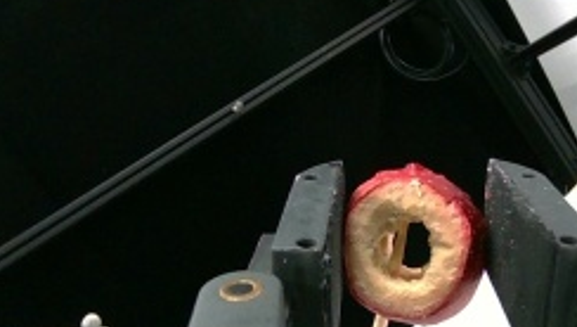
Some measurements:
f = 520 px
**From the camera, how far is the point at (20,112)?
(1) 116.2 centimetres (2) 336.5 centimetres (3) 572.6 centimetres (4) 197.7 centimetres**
1

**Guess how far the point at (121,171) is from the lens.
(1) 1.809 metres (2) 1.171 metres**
2

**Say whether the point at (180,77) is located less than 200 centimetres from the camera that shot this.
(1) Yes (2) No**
1

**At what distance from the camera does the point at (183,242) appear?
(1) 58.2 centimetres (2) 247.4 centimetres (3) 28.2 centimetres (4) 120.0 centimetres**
4

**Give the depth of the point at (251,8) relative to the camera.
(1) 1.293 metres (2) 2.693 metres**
1

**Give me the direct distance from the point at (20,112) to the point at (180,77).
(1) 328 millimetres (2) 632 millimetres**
1

